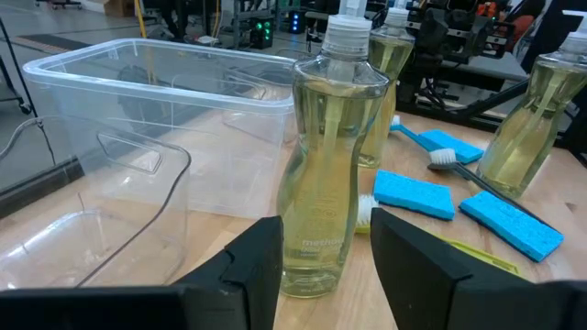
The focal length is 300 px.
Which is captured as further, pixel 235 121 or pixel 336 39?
pixel 235 121

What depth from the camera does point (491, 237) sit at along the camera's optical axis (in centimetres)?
36.0

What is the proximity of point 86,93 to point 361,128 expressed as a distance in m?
0.246

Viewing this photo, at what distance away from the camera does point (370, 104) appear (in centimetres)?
18.0

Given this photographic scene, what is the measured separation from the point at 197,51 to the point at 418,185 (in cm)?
35.7

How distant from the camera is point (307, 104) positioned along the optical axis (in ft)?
0.604

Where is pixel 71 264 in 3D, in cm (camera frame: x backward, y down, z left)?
(-26.7, 8.8, 20.5)

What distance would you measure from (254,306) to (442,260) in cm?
4.3

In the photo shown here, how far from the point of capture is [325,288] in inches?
10.51

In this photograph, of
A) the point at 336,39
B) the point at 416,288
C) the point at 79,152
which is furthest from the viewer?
the point at 79,152

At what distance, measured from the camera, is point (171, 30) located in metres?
4.558

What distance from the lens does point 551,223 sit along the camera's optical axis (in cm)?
40.0

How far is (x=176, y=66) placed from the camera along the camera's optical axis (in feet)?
1.364

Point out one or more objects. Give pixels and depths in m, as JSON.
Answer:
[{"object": "bottle", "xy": [331, 157], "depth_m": 0.201}]

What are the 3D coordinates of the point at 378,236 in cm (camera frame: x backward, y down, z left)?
(-9.6, 2.2, -2.7)

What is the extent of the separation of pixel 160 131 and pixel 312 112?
18.0 cm

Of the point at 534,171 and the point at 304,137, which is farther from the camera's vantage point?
the point at 534,171

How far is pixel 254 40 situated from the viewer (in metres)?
5.049
